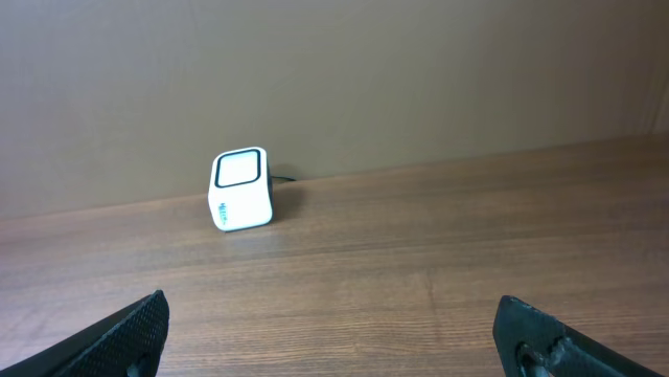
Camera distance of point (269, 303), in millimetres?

366

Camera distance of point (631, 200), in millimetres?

424

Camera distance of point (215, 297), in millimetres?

387

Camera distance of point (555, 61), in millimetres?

537

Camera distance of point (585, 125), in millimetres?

582

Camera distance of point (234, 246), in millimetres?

479

